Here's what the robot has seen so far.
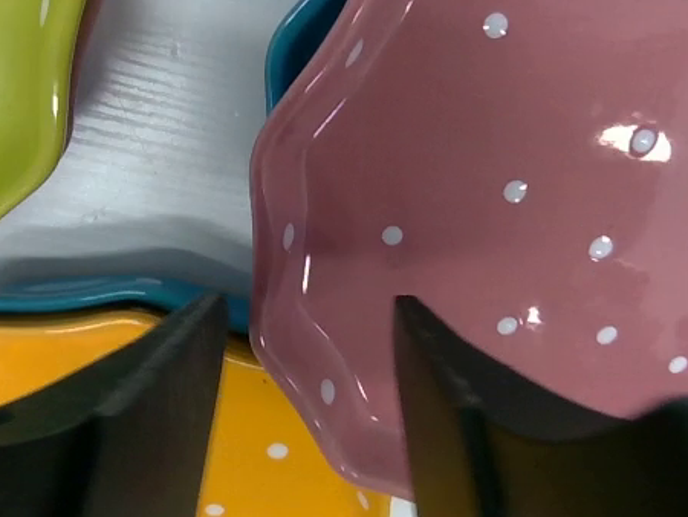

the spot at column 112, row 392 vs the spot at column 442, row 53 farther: spot at column 442, row 53
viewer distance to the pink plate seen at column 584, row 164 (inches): 6.1
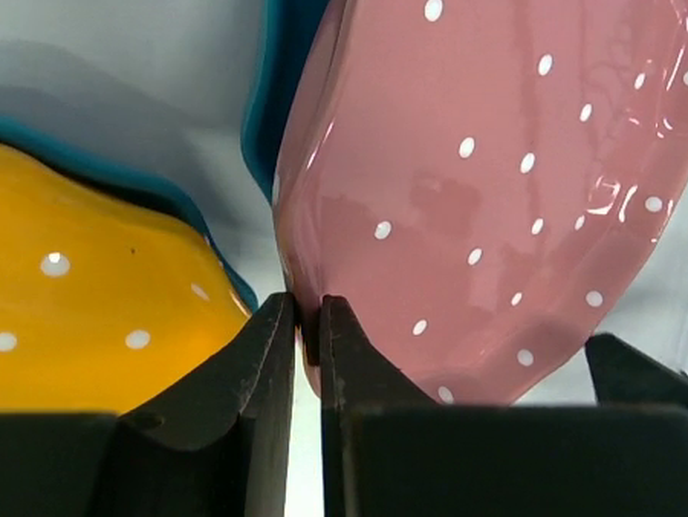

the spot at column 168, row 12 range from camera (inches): 5.9
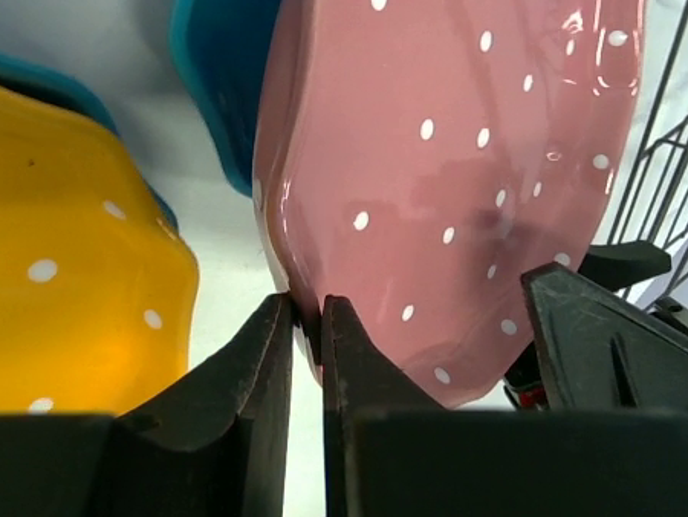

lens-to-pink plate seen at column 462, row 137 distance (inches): 7.7
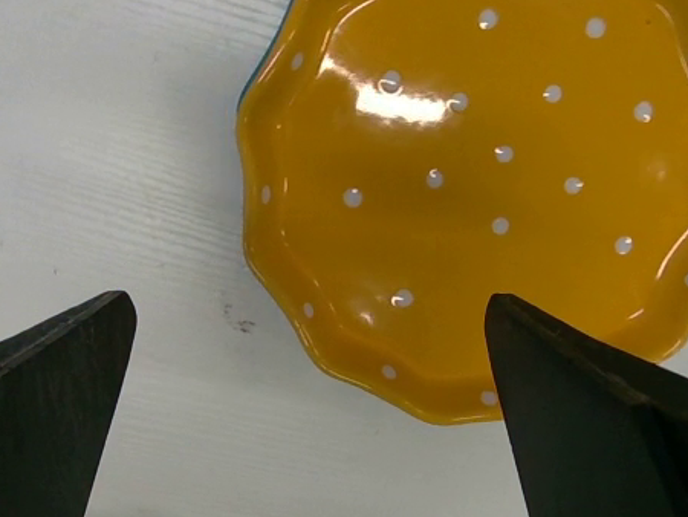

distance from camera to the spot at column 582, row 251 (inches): 9.3
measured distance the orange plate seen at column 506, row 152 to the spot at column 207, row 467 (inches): 7.9
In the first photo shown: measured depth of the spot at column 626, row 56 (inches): 5.7
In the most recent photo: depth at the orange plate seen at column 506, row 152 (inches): 8.9
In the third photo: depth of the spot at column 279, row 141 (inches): 4.8
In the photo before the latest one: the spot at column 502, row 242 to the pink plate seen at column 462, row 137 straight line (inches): 2.2
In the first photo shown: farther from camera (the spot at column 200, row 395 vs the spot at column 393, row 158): spot at column 393, row 158
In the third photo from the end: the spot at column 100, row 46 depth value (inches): 5.8
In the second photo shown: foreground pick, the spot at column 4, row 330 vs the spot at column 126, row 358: spot at column 4, row 330
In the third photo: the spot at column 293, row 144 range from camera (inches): 4.8
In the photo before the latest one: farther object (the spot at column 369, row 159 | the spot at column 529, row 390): spot at column 529, row 390
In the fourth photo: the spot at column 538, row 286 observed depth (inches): 9.5
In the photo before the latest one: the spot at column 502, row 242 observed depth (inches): 9.3
